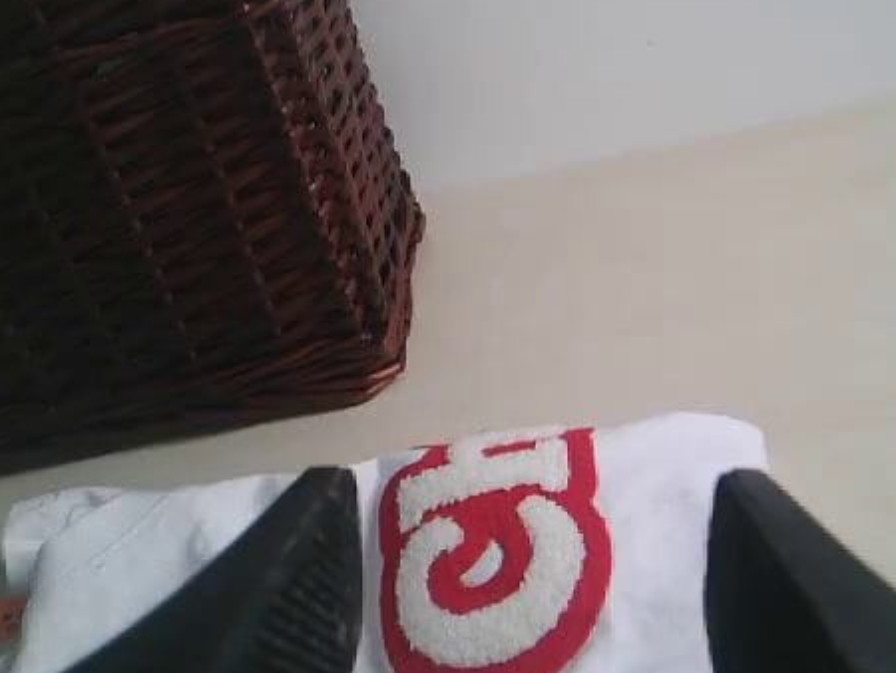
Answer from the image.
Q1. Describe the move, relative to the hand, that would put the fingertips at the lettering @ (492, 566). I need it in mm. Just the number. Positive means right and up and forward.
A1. -11, -139, +175

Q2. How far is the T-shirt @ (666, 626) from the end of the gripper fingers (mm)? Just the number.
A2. 210

